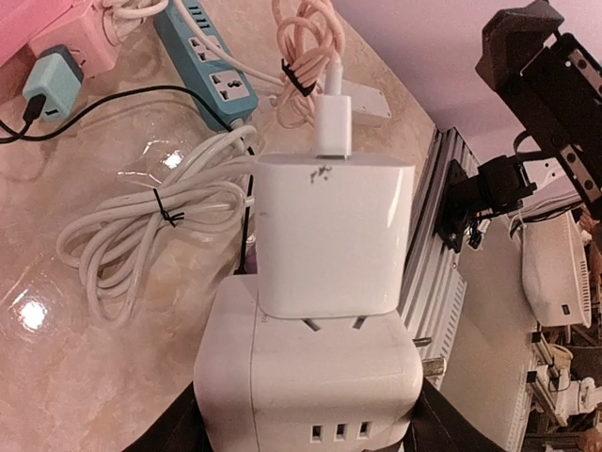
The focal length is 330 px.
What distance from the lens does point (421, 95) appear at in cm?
64.8

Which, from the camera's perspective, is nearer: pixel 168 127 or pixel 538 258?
pixel 168 127

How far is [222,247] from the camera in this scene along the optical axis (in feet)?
0.927

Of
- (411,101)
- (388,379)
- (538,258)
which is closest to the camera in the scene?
(388,379)

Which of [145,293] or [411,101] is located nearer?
[145,293]

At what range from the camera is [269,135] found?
0.347m

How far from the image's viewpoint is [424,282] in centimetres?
43.8

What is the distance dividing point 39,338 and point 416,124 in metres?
0.611

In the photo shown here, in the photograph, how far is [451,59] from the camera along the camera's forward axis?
55.8 centimetres

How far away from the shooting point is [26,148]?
197mm

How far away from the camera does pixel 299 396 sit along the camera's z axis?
0.071m

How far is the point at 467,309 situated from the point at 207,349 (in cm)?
52.3

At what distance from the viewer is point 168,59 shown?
0.973ft

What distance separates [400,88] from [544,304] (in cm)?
61.7

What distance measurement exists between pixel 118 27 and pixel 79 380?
10.41 inches

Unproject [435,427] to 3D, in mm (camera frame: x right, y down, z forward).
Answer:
(31, 47, 64)

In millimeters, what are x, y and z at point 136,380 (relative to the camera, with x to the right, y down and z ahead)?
(-122, 114, 208)

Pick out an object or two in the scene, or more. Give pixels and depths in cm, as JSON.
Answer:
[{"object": "white charger plug", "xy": [334, 236], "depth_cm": 8.9}, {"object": "white socket cube", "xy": [306, 381], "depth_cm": 7.2}]
